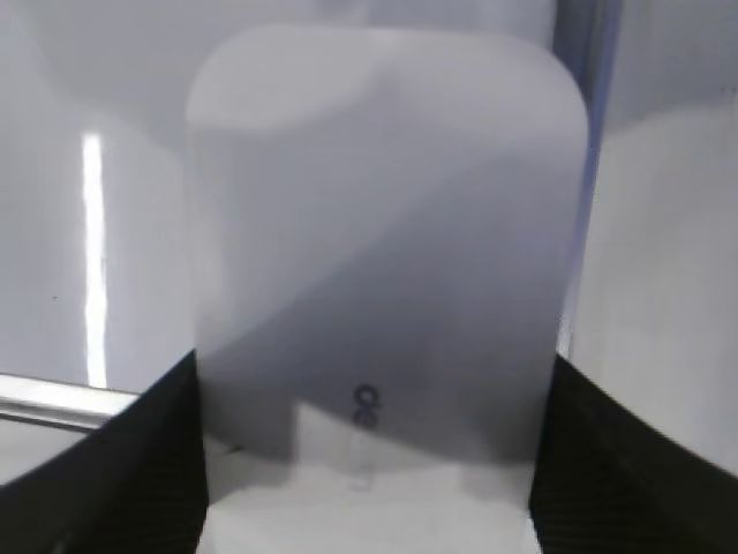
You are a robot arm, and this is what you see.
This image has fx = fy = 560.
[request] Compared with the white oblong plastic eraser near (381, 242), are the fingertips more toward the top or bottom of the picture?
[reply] Bottom.
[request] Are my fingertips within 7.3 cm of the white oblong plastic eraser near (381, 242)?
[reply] Yes.
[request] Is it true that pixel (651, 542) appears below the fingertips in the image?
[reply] Yes.
